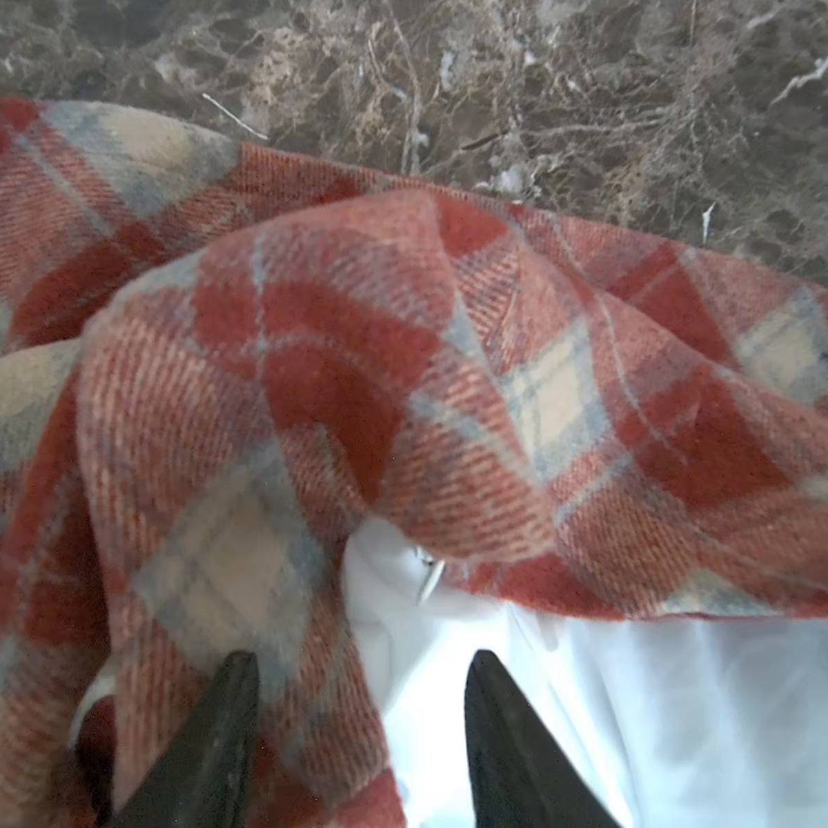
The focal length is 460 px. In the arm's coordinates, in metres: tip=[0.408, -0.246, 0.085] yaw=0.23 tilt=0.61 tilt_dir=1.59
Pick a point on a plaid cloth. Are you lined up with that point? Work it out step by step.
Plaid cloth: pixel (92, 346)
Going straight down, the gripper lands at: (349, 657)
Gap right in the picture ≈ -0.049 m
Gap up in the picture ≈ 0.060 m
Picture right, in the arm's axes = (cos(yaw), sin(yaw)) = (cos(0.23), sin(0.23)) = (0.974, 0.228)
Picture up, in the arm's axes = (-sin(yaw), cos(yaw)) = (-0.228, 0.974)
Move = gap right × picture right + gap up × picture up = -0.049 × (0.974, 0.228) + 0.060 × (-0.228, 0.974) = (-0.061, 0.047) m
Target = tip + move = (0.408, -0.246) + (-0.061, 0.047) = (0.347, -0.199) m
Distance to move = √((-0.061)² + 0.047²) = 0.077 m
Lined up (within 0.02 m)? 0.077 ≥ 0.02, so no
